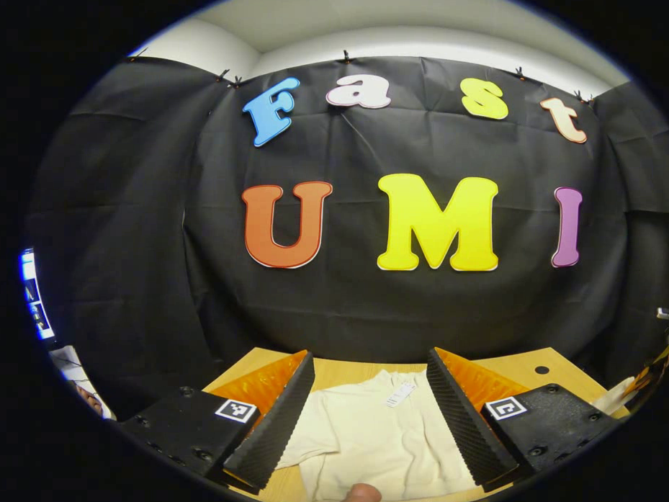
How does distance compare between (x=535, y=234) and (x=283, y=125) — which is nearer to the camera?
(x=535, y=234)

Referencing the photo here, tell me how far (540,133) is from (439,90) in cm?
40.6

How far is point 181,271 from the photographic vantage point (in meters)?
0.715

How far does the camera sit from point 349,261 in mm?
639

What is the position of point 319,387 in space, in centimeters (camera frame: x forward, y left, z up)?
(51.1, 5.7, -40.4)

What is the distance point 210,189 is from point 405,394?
0.937 m

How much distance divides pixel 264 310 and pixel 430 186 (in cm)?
66.3

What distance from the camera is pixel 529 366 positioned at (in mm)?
428

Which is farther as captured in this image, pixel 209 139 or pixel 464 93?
pixel 209 139

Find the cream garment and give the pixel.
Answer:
(376, 441)

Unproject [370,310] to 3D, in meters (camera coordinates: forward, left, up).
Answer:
(0.627, -0.099, -0.193)

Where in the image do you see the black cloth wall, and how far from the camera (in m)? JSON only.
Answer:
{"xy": [376, 303], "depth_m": 0.623}

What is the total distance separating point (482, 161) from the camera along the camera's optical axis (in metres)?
0.535

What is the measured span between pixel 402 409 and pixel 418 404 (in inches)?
1.79

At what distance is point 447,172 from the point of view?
562 mm

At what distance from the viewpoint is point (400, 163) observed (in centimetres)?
59.8

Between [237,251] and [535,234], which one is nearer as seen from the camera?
[535,234]

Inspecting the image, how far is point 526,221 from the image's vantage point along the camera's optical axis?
497 mm

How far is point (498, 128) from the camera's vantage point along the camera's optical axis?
517mm
